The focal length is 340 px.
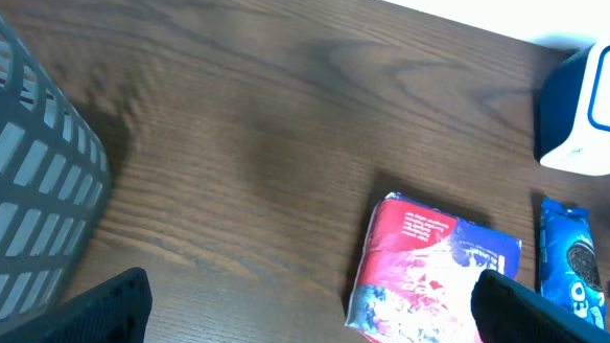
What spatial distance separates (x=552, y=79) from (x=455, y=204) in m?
0.199

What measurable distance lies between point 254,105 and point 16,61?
0.211m

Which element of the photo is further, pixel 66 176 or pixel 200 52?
pixel 200 52

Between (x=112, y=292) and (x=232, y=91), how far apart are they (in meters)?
0.303

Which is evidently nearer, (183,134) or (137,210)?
(137,210)

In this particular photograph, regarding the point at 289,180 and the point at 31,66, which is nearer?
the point at 31,66

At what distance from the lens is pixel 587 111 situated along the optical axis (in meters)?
0.330

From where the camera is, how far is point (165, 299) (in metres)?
0.300

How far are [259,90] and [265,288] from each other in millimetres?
202

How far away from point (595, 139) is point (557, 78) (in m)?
0.094

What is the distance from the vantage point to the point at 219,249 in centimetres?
31.7

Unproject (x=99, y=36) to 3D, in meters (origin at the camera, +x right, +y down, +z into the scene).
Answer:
(-0.217, -0.143, 0.357)

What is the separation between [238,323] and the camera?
303 mm

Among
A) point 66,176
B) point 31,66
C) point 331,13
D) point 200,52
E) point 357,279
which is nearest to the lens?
point 31,66

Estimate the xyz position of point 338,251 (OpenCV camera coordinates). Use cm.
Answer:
(3.3, 7.8, 33.2)

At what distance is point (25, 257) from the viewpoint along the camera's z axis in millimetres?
224

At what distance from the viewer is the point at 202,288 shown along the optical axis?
0.306 metres

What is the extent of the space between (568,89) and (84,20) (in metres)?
0.524

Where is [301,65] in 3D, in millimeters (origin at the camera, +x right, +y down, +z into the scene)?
(-4, -120, 382)

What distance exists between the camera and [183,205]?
323 millimetres

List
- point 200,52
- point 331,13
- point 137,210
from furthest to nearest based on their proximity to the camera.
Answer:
1. point 331,13
2. point 200,52
3. point 137,210

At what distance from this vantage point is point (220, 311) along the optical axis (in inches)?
11.95

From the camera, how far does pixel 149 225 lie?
0.315 m
